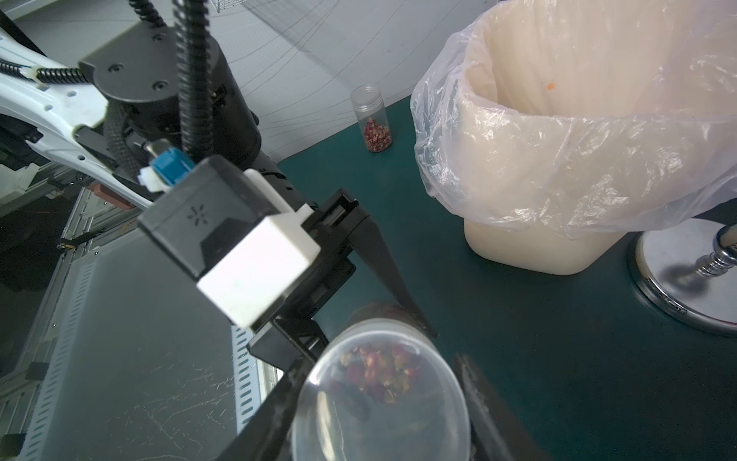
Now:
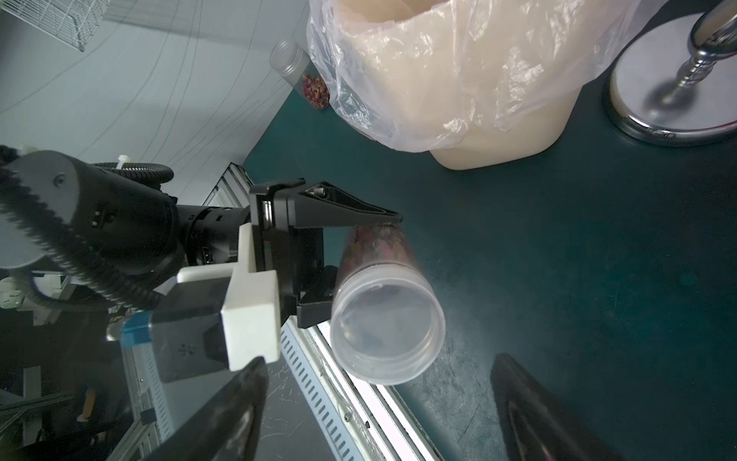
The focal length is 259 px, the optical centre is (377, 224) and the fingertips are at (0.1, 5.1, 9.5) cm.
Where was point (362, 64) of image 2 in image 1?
[472, 130]
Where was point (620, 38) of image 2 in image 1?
[692, 208]
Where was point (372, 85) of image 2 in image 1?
[469, 149]
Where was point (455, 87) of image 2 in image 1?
[543, 183]
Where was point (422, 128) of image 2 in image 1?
[494, 203]
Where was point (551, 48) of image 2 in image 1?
[641, 188]
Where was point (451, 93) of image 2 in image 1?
[537, 186]
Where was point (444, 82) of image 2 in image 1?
[538, 175]
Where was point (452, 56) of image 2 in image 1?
[553, 158]
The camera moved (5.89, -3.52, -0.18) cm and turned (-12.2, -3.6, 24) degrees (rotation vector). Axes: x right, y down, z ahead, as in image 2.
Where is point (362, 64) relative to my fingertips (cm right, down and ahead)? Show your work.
Same point in image 1: (472, 130)
Lens distortion: small
Without the rotation = (472, 130) rotated by (12.2, 3.6, -24) degrees = (437, 19)
Disparity in x = 437 − 362 = 75 px
Pixels from centre = 437 − 377 = 60 px
Depth = (focal length × move right − pixels from centre × move ahead) / disparity = (259 × 5.89 − 60 × (-0.18)) / 75 = (1525.51 − (-10.8)) / 75 = 1536.31 / 75 = 20.5 cm
Right of the camera ≈ -1.3 cm
Down from the camera ≈ -11.8 cm
Offset = (right, down, depth) − fingertips = (-1.3, -11.8, 20.5) − (0.1, 5.1, 9.5) = (-1.4, -16.9, 11.0) cm
If I closed now, would that point be between the fingertips? no
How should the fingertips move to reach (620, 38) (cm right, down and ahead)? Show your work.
Same point in image 1: (692, 208)
Lens distortion: small
Without the rotation = (692, 208) rotated by (12.2, 3.6, -24) degrees = (718, -10)
Disparity in x = 718 − 620 = 98 px
Pixels from centre = 718 − 377 = 341 px
Depth = (focal length × move right − pixels from centre × move ahead) / disparity = (259 × 5.89 − 341 × (-0.18)) / 98 = (1525.51 − (-61.38)) / 98 = 1586.89 / 98 = 16.2 cm
Right of the camera ≈ 15.3 cm
Down from the camera ≈ -10.9 cm
Offset = (right, down, depth) − fingertips = (15.3, -10.9, 16.2) − (0.1, 5.1, 9.5) = (15.2, -16.0, 6.7) cm
If I closed now, would that point be between the fingertips? no
